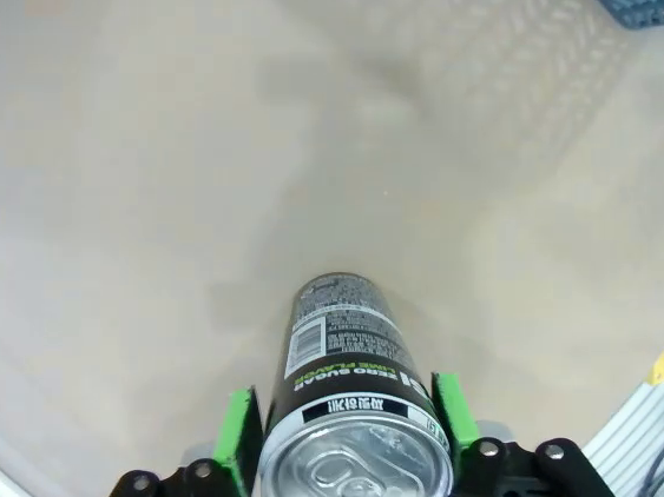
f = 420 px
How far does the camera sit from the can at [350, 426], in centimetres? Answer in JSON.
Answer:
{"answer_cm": 9.8}
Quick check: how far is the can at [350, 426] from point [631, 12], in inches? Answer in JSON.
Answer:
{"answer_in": 10.7}
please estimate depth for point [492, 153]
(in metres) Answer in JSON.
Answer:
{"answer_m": 0.220}
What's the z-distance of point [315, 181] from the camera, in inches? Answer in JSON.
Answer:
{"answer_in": 8.7}
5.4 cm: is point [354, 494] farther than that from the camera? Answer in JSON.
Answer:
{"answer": true}
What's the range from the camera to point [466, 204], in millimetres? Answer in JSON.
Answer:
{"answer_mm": 225}
